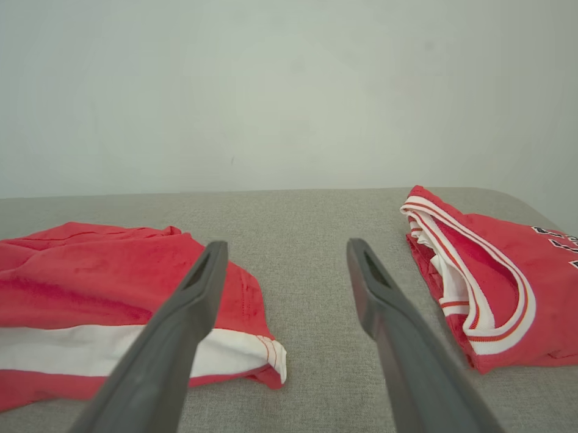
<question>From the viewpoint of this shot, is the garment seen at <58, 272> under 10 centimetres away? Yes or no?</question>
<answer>no</answer>
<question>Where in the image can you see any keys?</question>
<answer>not in view</answer>
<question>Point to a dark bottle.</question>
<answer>not in the image</answer>
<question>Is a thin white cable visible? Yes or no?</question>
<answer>no</answer>
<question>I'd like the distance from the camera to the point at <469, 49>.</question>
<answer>55.1 centimetres</answer>
